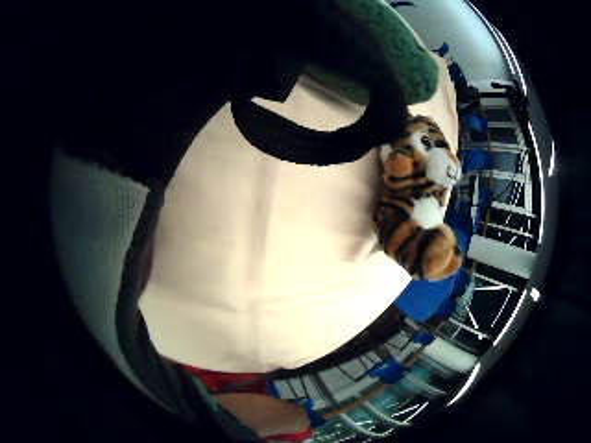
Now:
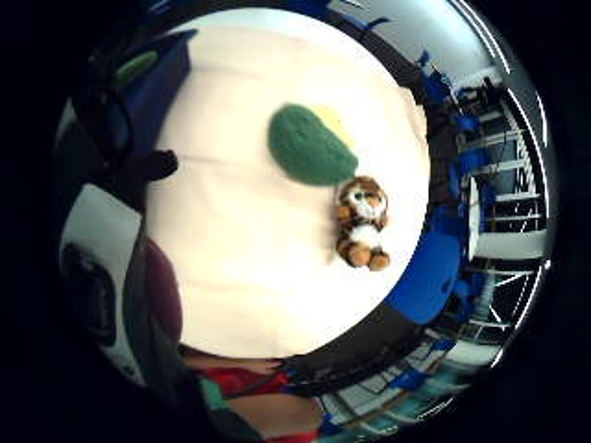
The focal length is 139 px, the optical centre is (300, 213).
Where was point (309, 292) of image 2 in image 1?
[314, 303]
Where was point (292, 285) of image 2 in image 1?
[287, 294]
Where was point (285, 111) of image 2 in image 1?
out of view
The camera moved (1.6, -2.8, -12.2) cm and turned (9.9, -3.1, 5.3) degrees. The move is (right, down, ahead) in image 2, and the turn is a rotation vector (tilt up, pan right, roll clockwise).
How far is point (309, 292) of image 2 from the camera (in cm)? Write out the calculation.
Same point in image 1: (314, 303)
Lens distortion: too large to triangulate
Estimated depth ~ 23.9 cm
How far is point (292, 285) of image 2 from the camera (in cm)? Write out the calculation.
Same point in image 1: (287, 294)
Lens distortion: too large to triangulate
Estimated depth ~ 22.8 cm
